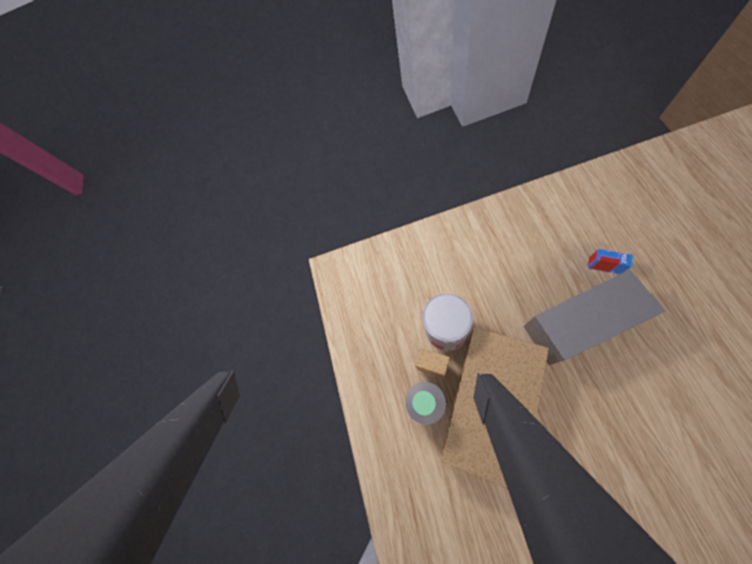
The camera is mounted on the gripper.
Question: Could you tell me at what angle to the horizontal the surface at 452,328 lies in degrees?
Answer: 0 deg

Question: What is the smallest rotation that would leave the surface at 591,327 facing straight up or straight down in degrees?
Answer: 0 deg

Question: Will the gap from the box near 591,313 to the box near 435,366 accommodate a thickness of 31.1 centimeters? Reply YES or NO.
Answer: NO

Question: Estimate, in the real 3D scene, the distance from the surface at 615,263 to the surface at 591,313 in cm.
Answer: 12.2 centimeters

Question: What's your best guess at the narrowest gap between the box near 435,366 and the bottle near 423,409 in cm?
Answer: 1.6 centimeters

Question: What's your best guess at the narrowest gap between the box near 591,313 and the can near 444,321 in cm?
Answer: 9.4 centimeters

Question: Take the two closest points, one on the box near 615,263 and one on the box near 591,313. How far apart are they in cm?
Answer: 2.6 centimeters

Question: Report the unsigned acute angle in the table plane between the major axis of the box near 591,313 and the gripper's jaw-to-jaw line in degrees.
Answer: 25 deg

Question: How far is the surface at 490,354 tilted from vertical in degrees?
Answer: 90 deg

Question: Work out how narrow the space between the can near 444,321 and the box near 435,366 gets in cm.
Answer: 1.9 centimeters

